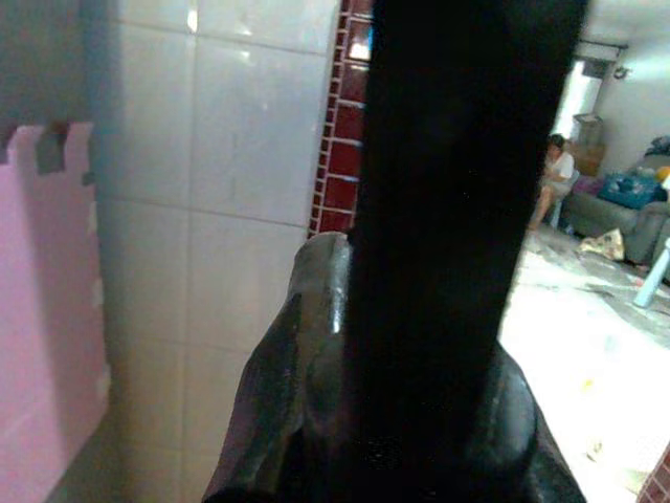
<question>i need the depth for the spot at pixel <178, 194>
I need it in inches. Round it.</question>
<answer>25 inches.</answer>
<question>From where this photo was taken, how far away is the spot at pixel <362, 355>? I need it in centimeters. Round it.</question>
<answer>6 centimeters.</answer>
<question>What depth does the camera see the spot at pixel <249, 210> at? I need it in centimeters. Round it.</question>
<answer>64 centimeters.</answer>
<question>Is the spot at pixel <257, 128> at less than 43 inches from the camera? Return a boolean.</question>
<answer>True</answer>
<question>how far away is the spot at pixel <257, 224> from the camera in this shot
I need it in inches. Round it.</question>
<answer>25 inches.</answer>
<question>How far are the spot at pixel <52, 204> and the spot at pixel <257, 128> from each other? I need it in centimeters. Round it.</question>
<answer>27 centimeters.</answer>
